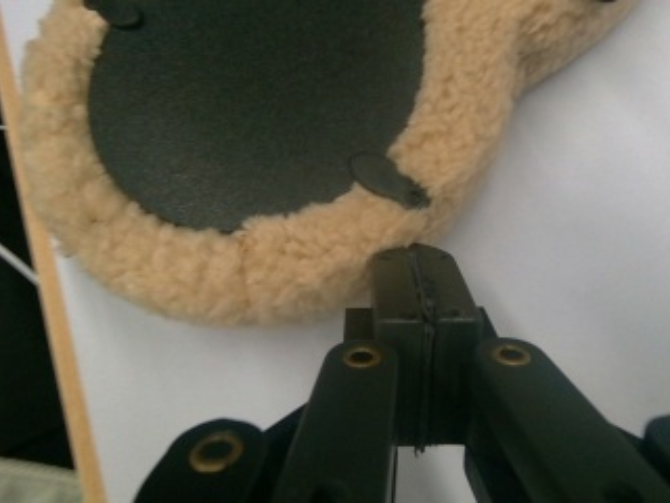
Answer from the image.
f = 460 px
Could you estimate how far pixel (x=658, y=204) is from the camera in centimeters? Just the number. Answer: 11.6
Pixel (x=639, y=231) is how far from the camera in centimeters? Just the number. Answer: 11.5
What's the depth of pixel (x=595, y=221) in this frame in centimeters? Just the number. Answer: 11.8
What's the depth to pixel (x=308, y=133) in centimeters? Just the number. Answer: 11.5
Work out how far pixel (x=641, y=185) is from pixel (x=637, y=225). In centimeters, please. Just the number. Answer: 1.2
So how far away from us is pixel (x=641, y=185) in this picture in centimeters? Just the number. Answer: 11.8
